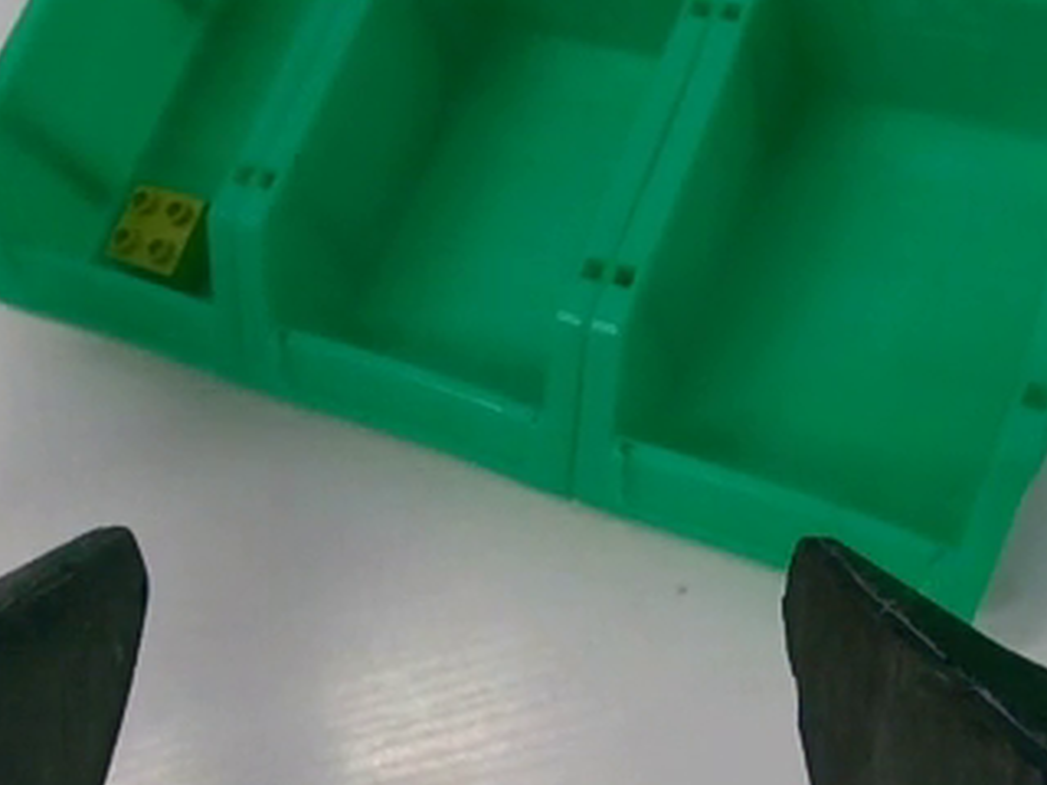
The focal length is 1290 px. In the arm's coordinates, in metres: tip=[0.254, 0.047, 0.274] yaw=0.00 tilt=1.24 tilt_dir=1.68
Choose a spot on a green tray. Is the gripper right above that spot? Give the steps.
Green tray: pixel (620, 37)
Spot straight below the gripper: (754, 759)
Gap right in the picture ~ -0.031 m
Gap up in the picture ~ 0.252 m
Picture right, in the arm's axes = (cos(yaw), sin(yaw)) = (cos(0.00), sin(0.00)) = (1.000, 0.000)
Picture up, in the arm's axes = (-sin(yaw), cos(yaw)) = (0.000, 1.000)
Move = gap right * picture right + gap up * picture up = -0.031 * (1.000, 0.000) + 0.252 * (0.000, 1.000) = (-0.031, 0.252) m
Goal = tip + move = (0.254, 0.047) + (-0.031, 0.252) = (0.223, 0.299) m
Length of the move = sqrt((-0.031)**2 + 0.252**2) = 0.254 m
Lined up (within 0.02 m)? 0.254 >= 0.02, so no
